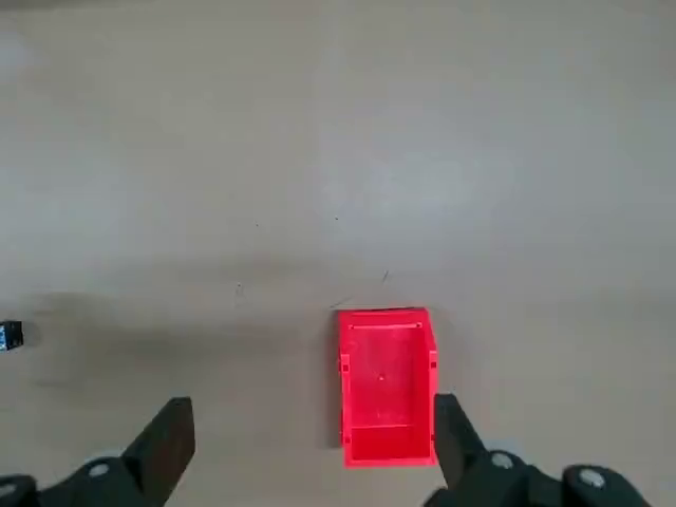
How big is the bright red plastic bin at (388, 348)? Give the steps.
Physical size ≈ 18.5 cm
Edge pixels: (387, 310), (390, 465)
Apparent size = √((390 - 387)² + (465 - 310)²) = 155 px
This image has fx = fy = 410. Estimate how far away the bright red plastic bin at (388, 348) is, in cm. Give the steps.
Depth = focal length · physical size / apparent size = 410 · 18.5 / 155 = 48.9 cm
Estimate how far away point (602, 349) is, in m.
0.55
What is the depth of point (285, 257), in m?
0.54
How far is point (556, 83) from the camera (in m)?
0.52
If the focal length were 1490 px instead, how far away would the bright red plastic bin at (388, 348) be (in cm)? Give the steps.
Depth = focal length · physical size / apparent size = 1490 · 18.5 / 155 = 177.8 cm
